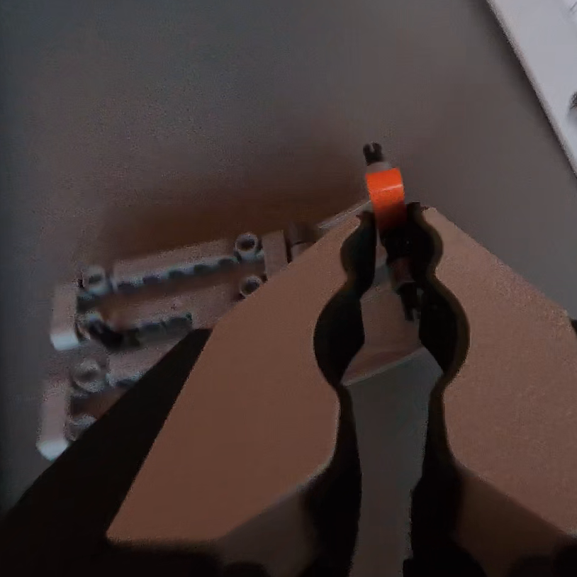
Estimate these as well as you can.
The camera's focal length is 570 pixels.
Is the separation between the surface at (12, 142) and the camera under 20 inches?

yes

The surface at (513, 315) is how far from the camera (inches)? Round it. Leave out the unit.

4

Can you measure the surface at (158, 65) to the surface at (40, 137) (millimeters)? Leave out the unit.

57

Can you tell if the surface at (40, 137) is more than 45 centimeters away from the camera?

no

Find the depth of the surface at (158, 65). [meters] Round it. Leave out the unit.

0.25

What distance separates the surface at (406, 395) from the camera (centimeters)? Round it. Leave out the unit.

17

